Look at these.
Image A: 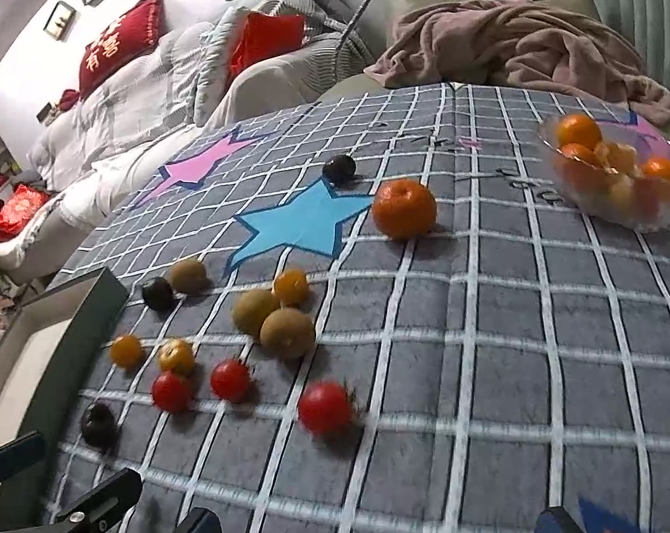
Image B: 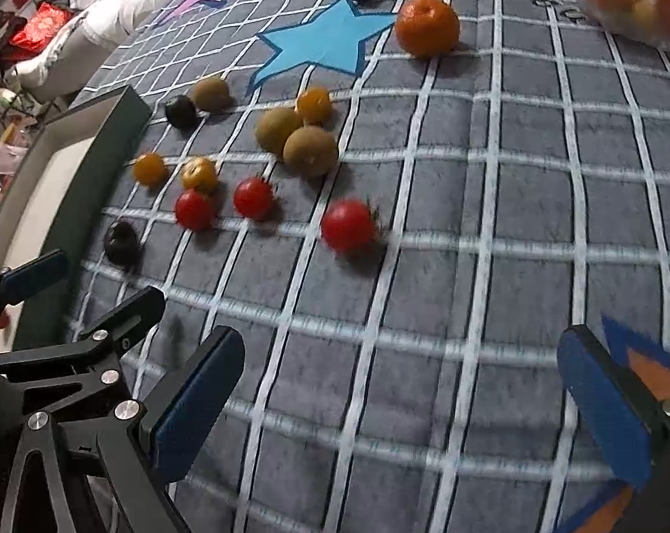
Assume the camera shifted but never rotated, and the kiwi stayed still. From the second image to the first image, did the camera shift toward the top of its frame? yes
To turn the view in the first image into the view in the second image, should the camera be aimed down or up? down
